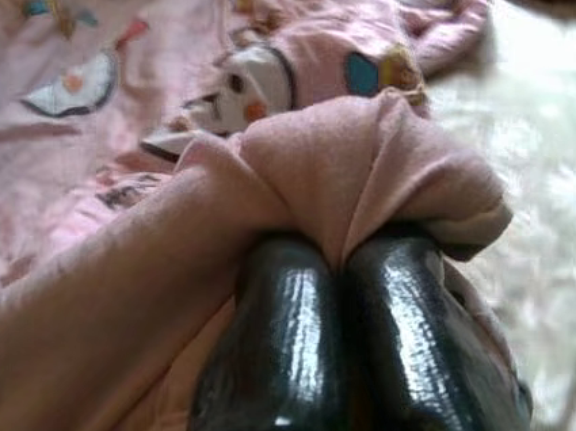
The surface at (460, 73) from the blanket seen at (354, 176), distance? The surface at (460, 73) and the blanket seen at (354, 176) are 73.6 centimetres apart.
Estimate the depth separation of the surface at (25, 106) relative to the surface at (399, 212). In this image, the surface at (25, 106) is behind the surface at (399, 212) by roughly 58.0 centimetres.
Depth of the blanket seen at (354, 176) from the viewer? Seen from the camera, the blanket seen at (354, 176) lies at a depth of 8.7 centimetres.
What is the true 3D distance from the surface at (403, 44) to the surface at (25, 106)? As the crow flies, the surface at (403, 44) to the surface at (25, 106) is 44.8 centimetres.
How far into the scene is the surface at (346, 122), counting from the camera? From the lens, the surface at (346, 122) is about 8.9 centimetres away.
Need depth of the surface at (419, 80) from the camera. The surface at (419, 80) appears at a camera distance of 60.5 centimetres.
The surface at (419, 80) from the surface at (346, 122), distance? The surface at (419, 80) and the surface at (346, 122) sit about 55.1 centimetres from each other.
Can you tell me whether the surface at (460, 73) or the surface at (403, 44) is closer to the camera? Of the surface at (460, 73) and the surface at (403, 44), the camera is closer to the surface at (403, 44).
